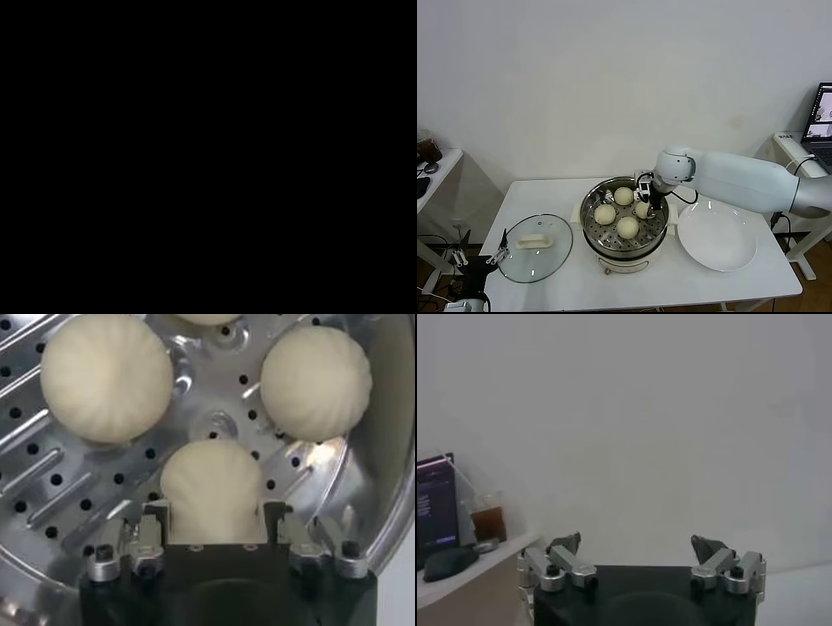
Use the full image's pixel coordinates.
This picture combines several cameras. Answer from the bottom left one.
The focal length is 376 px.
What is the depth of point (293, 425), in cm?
23.2
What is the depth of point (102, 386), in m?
0.200
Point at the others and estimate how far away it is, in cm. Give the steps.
Location: (107, 376)
Edge pixels: (59, 329), (154, 424)
Apparent span = sqrt((154 - 59)^2 + (424 - 329)^2) = 134 px
Real span ≈ 7.5 cm
Depth = focal length * real span / apparent span = 376 * 7.5 / 134 = 21.0 cm
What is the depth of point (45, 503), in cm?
22.1
